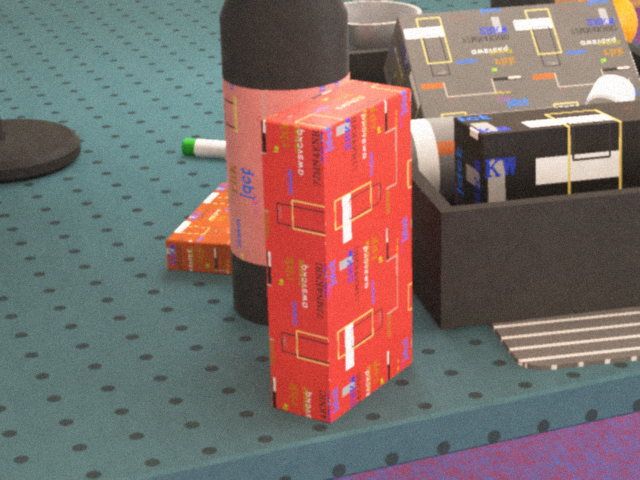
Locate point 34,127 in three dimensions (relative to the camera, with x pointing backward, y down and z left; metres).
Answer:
(-1.304, -0.093, 0.236)

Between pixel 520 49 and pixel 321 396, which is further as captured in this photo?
pixel 520 49

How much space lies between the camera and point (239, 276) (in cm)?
96.9

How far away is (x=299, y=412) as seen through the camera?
2.802 ft

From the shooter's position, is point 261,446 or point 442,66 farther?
point 442,66

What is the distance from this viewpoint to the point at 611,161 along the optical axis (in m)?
1.01

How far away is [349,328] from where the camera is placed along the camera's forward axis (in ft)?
2.77

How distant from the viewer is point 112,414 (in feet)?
2.83

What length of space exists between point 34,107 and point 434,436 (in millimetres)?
688

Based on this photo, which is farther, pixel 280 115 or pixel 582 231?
pixel 582 231

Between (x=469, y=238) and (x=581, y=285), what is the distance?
3.20 inches

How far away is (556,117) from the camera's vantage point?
102.9 cm

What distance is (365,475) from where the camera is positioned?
8.460ft

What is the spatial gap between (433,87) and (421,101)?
1.6 centimetres

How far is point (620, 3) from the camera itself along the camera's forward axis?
4.959 ft

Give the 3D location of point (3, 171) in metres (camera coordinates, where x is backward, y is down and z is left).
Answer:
(-1.219, -0.053, 0.245)

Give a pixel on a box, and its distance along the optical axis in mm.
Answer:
(338, 246), 818 mm
